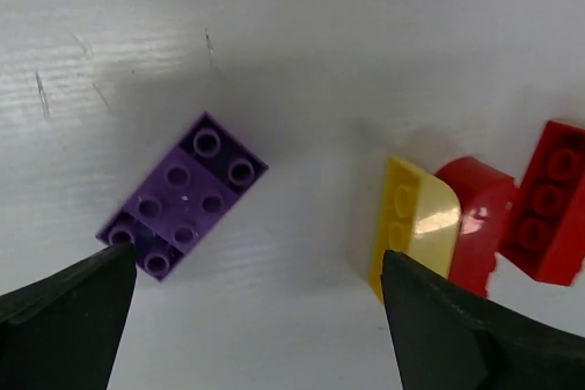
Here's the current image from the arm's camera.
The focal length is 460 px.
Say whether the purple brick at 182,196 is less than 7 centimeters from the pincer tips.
Yes
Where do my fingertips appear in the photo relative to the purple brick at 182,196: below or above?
The fingertips appear below the purple brick at 182,196 in the photo.
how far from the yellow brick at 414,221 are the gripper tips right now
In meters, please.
Around 0.065 meters to the yellow brick at 414,221.
